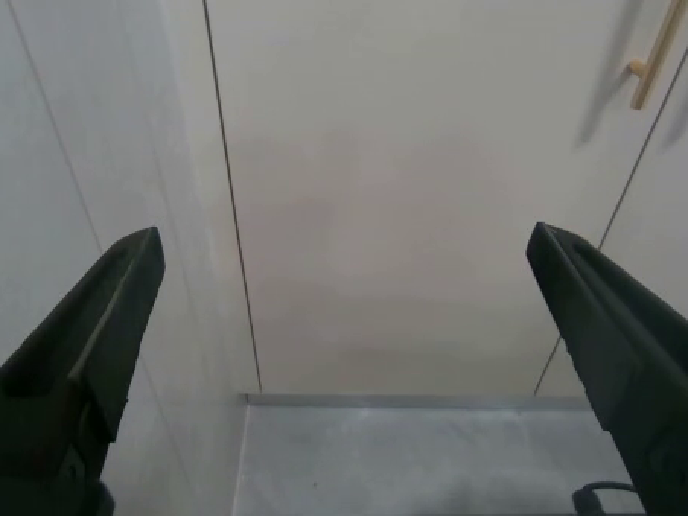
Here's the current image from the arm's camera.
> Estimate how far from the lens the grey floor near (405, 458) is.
74.9 cm.
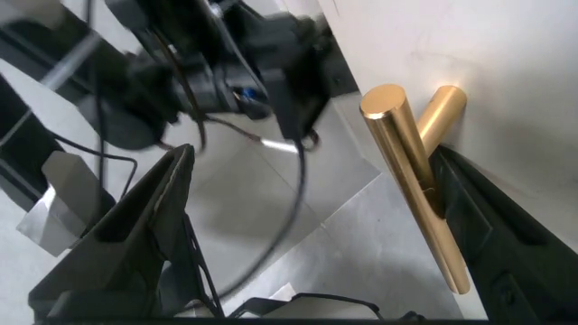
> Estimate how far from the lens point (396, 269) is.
72.8 cm.
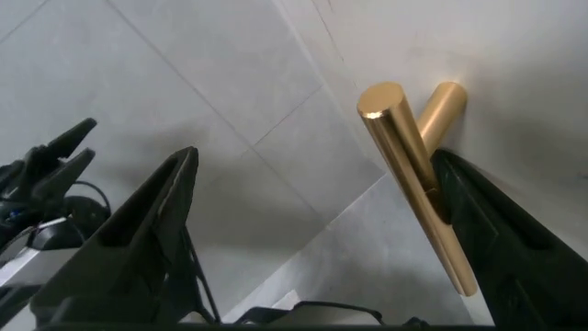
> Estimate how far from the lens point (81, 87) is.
48.3 cm.
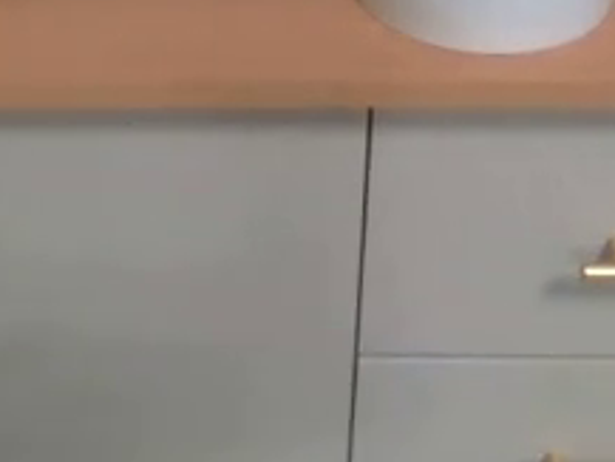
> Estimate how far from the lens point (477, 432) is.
69.7 cm.
